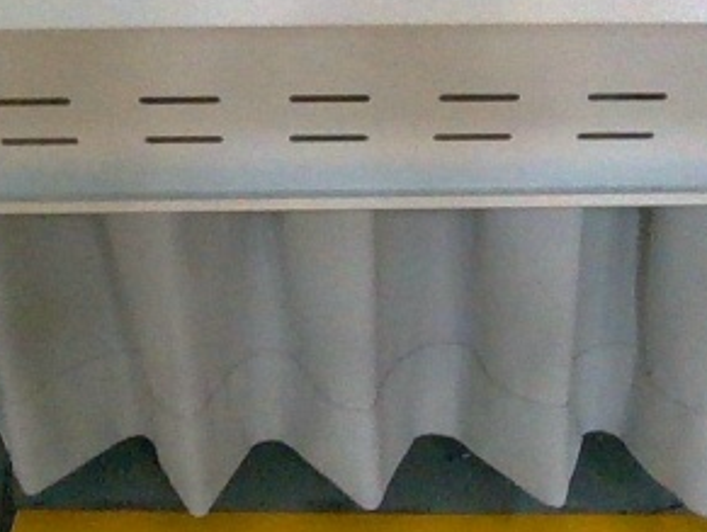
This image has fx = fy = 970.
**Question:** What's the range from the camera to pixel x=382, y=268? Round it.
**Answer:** 77 centimeters

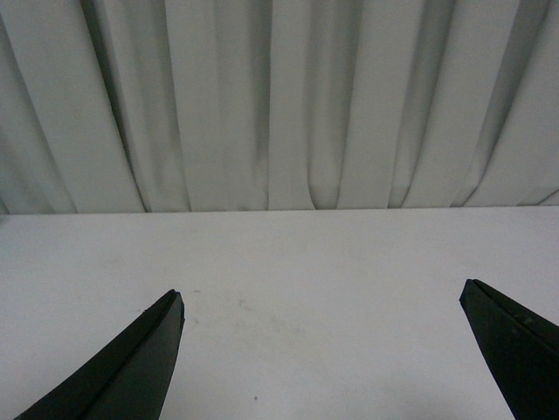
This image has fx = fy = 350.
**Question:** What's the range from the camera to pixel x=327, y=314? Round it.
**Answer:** 44 centimeters

